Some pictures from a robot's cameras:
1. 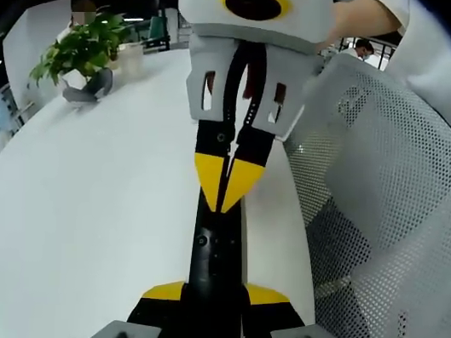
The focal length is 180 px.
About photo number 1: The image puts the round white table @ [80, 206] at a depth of 16.1 centimetres.
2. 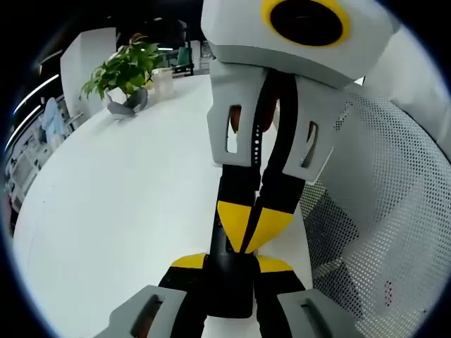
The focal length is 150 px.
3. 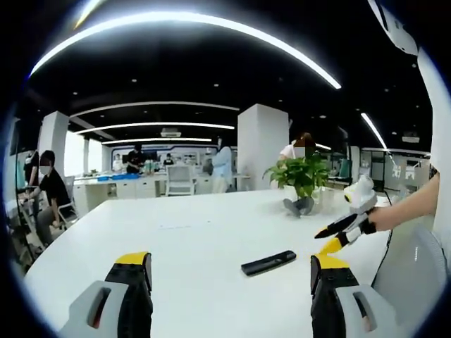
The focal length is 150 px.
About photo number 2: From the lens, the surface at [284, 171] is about 8.4 centimetres away.
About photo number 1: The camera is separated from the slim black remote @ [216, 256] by 12.4 centimetres.
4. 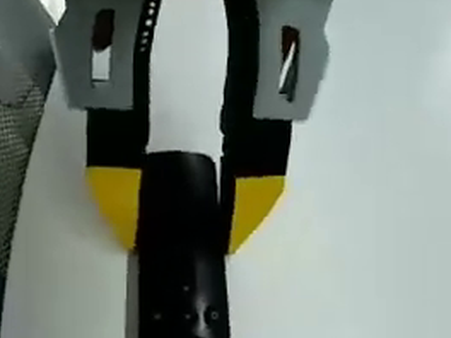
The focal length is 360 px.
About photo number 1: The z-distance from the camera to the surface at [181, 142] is 24.3 centimetres.
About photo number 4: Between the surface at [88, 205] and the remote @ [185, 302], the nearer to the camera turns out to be the remote @ [185, 302].
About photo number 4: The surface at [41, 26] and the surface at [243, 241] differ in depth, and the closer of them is the surface at [243, 241].
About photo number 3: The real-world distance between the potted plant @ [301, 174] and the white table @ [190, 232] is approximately 59.2 centimetres.
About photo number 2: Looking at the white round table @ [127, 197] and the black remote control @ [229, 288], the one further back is the white round table.
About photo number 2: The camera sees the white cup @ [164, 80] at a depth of 43.5 centimetres.
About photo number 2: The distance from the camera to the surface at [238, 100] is 7.4 centimetres.
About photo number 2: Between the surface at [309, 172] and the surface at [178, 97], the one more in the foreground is the surface at [309, 172].
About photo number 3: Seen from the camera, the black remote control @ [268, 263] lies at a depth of 31.4 centimetres.
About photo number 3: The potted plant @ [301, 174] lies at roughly 70.9 centimetres from the camera.
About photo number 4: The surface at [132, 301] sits 14.5 centimetres from the camera.
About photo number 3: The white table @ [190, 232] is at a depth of 50.7 centimetres.
